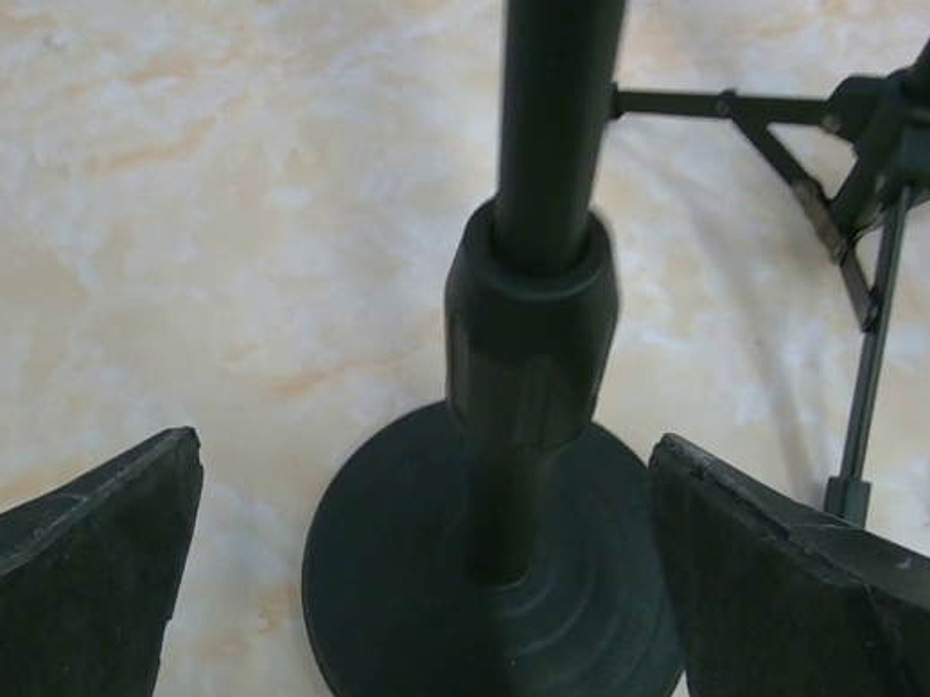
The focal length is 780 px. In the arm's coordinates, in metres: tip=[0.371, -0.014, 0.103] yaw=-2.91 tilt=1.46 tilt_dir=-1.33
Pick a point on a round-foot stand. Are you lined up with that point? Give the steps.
Round-foot stand: at (485, 626)
Where the gripper would land, going straight down: (432, 572)
Gap right in the image ≈ 0.013 m
Gap up in the image ≈ -0.013 m
Image right, in the arm's axes = (cos(yaw), sin(yaw)) = (cos(-2.91), sin(-2.91)) = (-0.973, -0.230)
Image up, in the arm's axes = (-sin(yaw), cos(yaw)) = (0.230, -0.973)
Move = gap right · image right + gap up · image up = 0.013 · (-0.973, -0.230) + (-0.013) · (0.230, -0.973) = (-0.016, 0.010) m
Target = tip + move = (0.371, -0.014) + (-0.016, 0.010) = (0.355, -0.004) m
Distance to move = √((-0.016)² + 0.010²) = 0.019 m
Lined up (within 0.02 m)? 0.019 < 0.02, so yes
